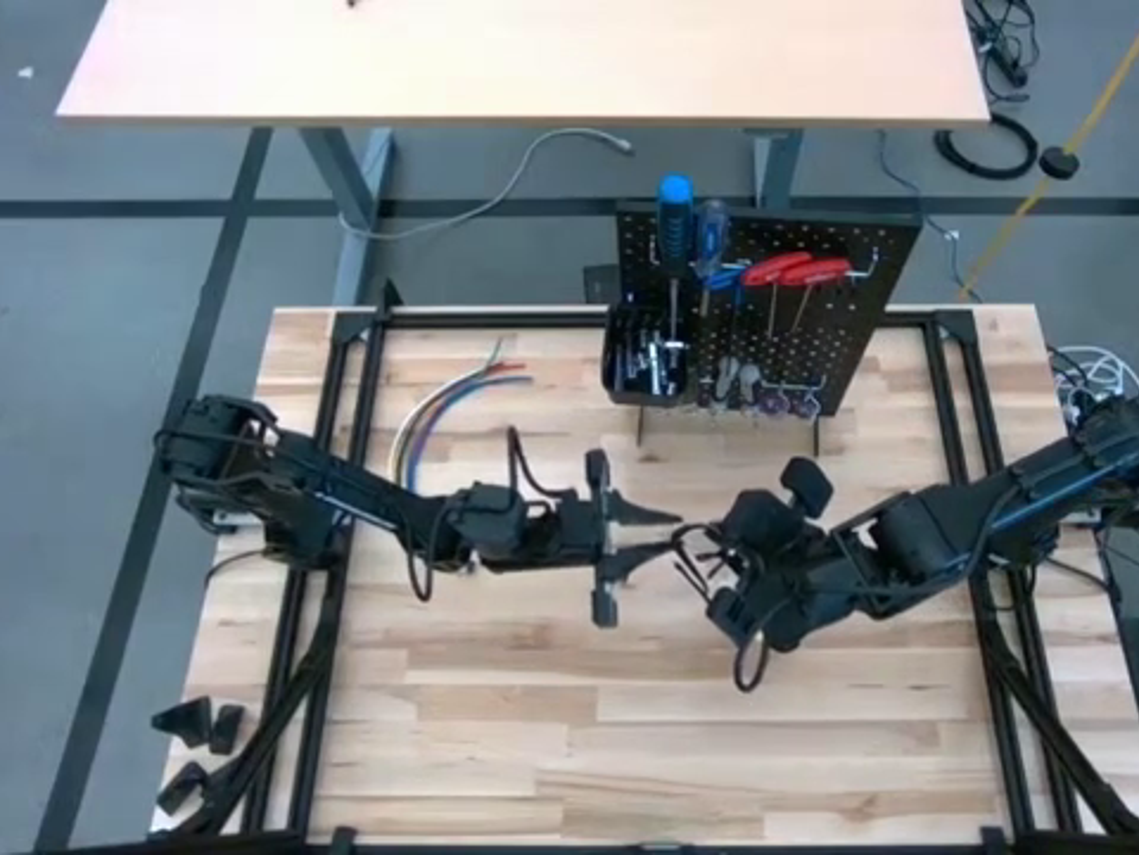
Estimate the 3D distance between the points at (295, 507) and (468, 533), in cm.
28.9
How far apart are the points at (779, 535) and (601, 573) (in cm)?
19.3
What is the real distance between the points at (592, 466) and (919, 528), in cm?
33.7
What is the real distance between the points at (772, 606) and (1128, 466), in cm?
30.6
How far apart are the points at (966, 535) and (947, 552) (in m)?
0.02
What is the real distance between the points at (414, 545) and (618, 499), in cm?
21.5
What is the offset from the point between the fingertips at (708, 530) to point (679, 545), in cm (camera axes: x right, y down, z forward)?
-3.1, 1.3, -1.2
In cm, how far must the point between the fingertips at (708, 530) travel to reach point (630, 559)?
8.9
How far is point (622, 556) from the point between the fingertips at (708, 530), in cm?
9.6
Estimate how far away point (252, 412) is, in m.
0.70
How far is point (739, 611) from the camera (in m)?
0.69
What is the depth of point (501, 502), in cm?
71.6
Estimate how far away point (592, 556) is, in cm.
77.5
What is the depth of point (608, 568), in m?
0.77
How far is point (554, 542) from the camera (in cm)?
76.8
